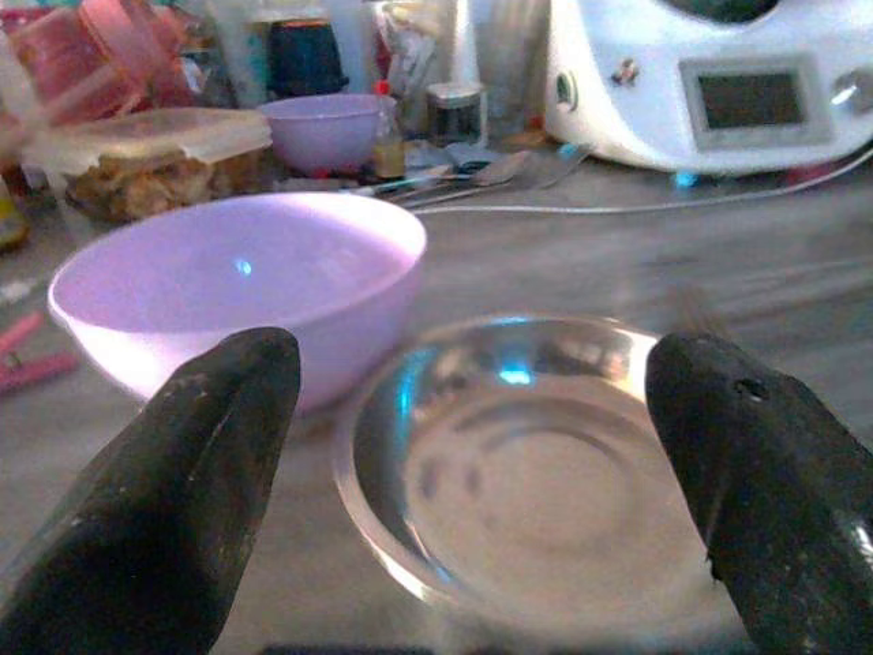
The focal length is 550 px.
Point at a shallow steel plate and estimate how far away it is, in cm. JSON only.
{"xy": [525, 464], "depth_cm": 18.8}
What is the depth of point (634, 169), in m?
0.51
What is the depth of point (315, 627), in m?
0.14
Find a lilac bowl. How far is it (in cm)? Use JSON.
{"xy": [244, 289], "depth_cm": 25.2}
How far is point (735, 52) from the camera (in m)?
0.47
